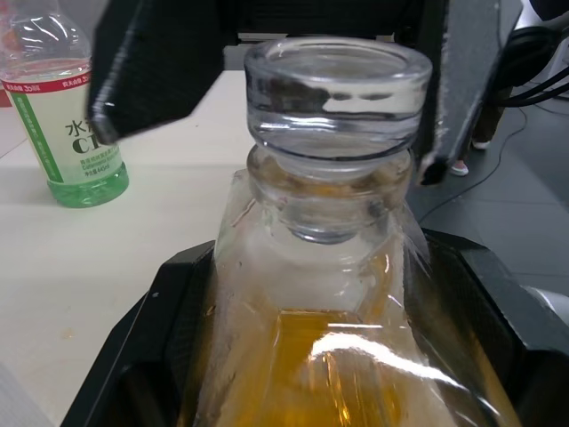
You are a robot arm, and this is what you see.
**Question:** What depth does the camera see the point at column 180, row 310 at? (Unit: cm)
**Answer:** 6.4 cm.

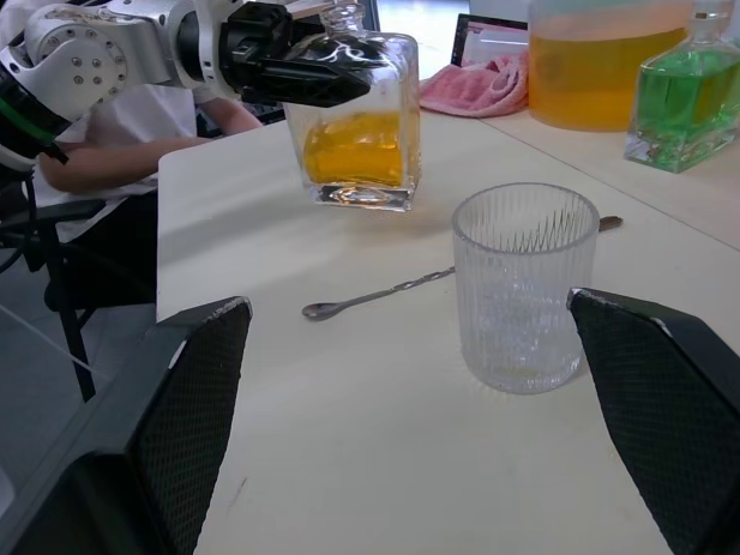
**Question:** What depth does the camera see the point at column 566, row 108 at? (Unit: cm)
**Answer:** 50.3 cm.

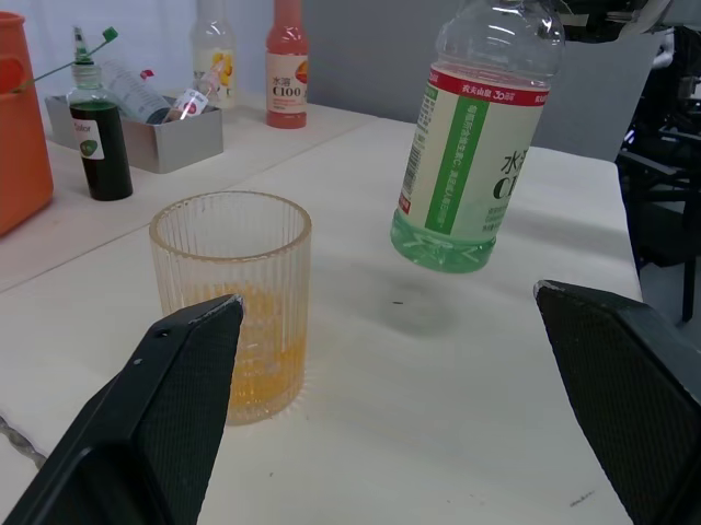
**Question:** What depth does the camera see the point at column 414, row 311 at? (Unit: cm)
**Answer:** 29.7 cm.

